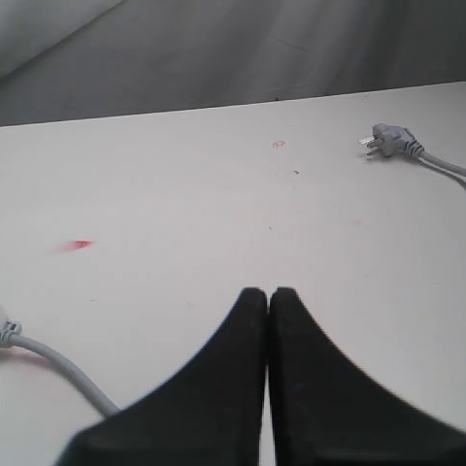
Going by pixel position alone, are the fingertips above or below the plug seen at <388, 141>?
below
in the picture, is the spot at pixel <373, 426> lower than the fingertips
yes
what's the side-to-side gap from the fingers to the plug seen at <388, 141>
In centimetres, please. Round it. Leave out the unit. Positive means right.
14
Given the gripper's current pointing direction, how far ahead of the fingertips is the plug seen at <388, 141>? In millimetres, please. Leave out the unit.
399
